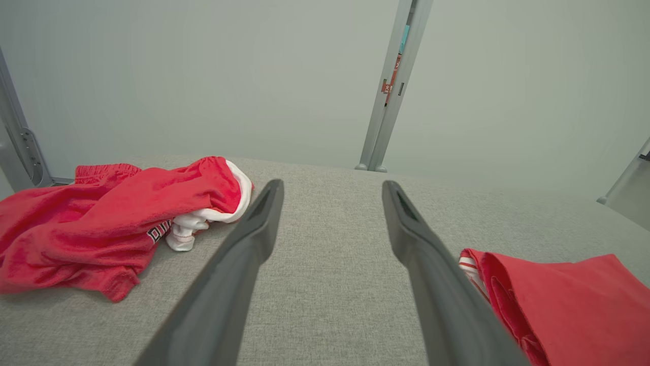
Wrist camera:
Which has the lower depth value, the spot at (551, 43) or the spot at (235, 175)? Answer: spot at (235, 175)
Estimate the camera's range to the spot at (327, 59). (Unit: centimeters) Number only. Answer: 62.7
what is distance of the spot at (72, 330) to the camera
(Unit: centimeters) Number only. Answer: 16.7
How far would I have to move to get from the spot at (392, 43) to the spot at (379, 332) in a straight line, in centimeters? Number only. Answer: 63.7
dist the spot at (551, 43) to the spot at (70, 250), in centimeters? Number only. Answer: 101.6
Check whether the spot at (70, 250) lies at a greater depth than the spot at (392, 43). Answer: no
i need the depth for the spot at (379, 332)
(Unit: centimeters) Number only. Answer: 20.2
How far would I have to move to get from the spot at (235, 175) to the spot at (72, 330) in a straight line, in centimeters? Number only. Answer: 20.6
